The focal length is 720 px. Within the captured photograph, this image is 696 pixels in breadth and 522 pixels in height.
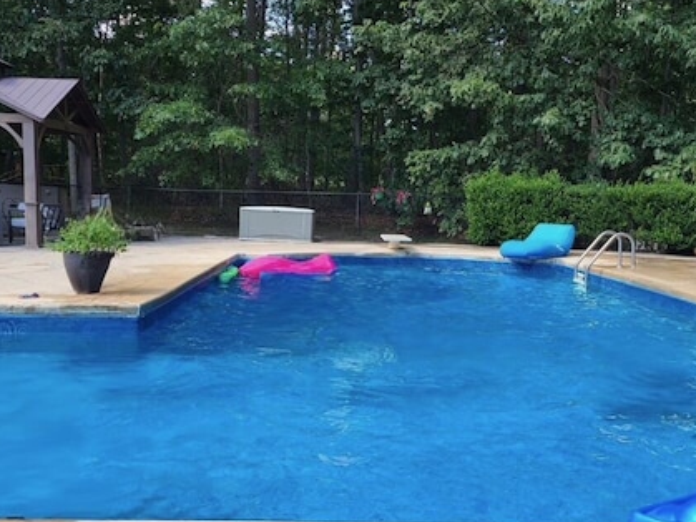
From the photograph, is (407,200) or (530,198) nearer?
(530,198)

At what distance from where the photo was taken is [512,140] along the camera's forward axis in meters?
16.8

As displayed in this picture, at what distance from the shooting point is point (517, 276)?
11.6 m

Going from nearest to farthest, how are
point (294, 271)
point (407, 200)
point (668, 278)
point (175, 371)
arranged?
1. point (175, 371)
2. point (668, 278)
3. point (294, 271)
4. point (407, 200)

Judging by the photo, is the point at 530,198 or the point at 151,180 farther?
the point at 151,180

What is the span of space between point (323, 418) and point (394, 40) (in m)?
13.7

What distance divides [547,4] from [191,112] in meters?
7.83

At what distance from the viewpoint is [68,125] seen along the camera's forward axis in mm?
13541

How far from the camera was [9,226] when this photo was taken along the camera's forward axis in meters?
12.7

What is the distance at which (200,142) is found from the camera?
657 inches

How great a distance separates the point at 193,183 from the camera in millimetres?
20453

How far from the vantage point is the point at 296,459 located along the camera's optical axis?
4.22 m

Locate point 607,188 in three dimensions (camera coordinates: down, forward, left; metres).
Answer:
(-1.41, 14.17, -5.07)

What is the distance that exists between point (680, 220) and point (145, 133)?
1124 cm

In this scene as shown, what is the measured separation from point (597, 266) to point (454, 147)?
6491 mm

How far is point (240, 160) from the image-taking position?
2094 cm

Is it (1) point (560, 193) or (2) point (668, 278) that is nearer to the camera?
(2) point (668, 278)

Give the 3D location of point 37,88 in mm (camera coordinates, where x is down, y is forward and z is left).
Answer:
(-2987, 12831, 5411)

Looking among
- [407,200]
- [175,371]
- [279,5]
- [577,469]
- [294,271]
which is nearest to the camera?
[577,469]

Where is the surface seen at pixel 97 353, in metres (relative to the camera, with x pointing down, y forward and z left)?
(0.80, 6.25, 2.16)

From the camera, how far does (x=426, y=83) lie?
17.0 m

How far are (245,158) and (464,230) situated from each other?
22.9 ft

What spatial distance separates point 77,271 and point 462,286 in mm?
5863
